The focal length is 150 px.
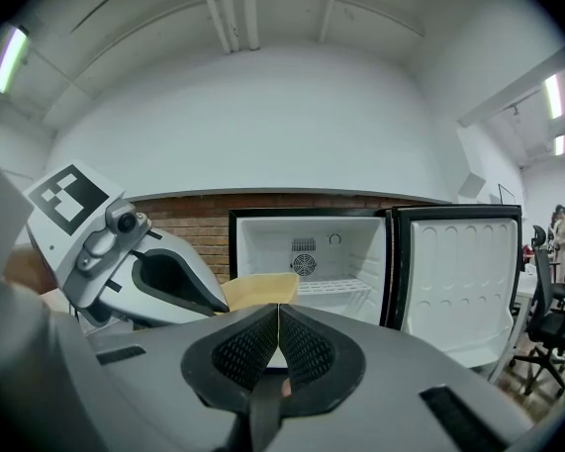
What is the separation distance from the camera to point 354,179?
79.0 cm

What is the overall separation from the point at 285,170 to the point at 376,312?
28.52 inches

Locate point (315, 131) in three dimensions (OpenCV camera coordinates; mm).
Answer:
(191, -562, 788)

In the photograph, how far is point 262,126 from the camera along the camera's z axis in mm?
771

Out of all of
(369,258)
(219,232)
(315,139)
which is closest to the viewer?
(369,258)

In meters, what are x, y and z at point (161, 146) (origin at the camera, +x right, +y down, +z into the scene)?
(-0.779, -0.514, 0.748)

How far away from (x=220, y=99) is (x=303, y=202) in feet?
2.911

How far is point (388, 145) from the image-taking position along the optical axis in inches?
32.37

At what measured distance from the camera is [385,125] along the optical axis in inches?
32.79

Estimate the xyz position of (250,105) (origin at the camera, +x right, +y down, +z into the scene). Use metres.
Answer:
(-0.198, -0.754, 0.778)

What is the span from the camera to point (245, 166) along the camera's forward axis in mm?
753

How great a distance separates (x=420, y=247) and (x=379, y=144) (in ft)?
2.854

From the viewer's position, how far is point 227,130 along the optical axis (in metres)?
0.760

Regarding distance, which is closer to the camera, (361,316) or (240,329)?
(240,329)

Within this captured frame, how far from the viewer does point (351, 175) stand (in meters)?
0.789

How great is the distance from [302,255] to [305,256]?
12 millimetres

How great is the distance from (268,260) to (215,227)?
49.6 cm

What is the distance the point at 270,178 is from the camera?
0.758 m

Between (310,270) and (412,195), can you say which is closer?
(310,270)

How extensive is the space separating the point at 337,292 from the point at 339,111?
1062mm

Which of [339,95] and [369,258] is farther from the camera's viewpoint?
[339,95]

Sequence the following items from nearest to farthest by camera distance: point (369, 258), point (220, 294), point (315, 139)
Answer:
point (220, 294), point (369, 258), point (315, 139)

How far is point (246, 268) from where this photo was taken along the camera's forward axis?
387 millimetres
